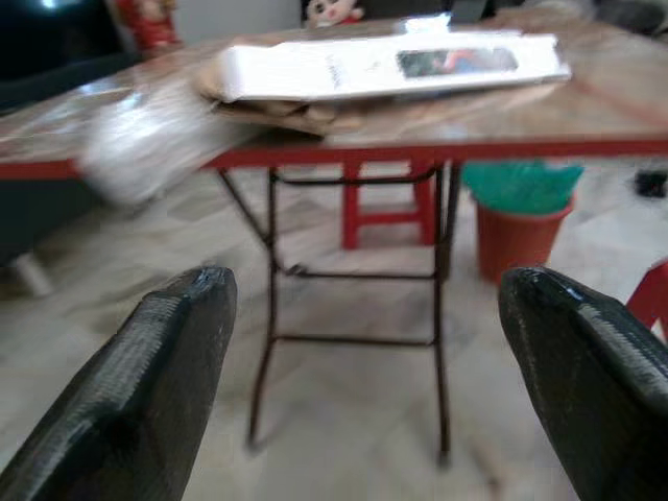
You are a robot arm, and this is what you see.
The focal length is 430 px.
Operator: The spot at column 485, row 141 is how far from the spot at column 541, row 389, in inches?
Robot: Approximately 9.9 in.
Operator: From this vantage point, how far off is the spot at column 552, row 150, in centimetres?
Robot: That's 30.0 cm.
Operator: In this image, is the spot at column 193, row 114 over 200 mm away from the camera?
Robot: Yes
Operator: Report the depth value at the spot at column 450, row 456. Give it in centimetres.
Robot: The camera is 85.0 cm from the spot at column 450, row 456.
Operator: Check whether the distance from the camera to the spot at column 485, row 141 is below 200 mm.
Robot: No
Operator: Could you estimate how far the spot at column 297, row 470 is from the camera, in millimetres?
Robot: Around 846 mm.
